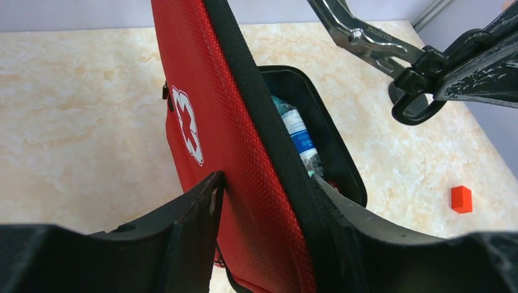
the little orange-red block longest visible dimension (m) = 0.057
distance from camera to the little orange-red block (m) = 0.547
